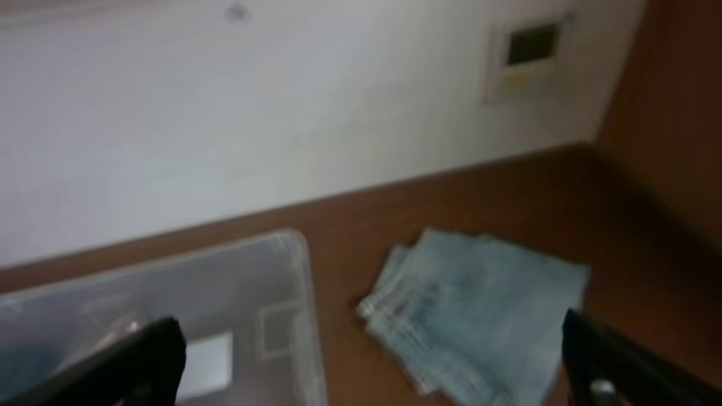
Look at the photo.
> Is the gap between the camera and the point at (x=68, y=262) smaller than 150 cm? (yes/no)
yes
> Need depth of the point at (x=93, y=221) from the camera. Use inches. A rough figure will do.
25 in
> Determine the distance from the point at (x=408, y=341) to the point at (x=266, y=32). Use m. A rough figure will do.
0.43 m
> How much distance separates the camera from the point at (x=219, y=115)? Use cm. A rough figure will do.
56 cm
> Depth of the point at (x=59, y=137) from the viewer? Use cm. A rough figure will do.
53 cm
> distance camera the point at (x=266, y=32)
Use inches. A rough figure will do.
19 in
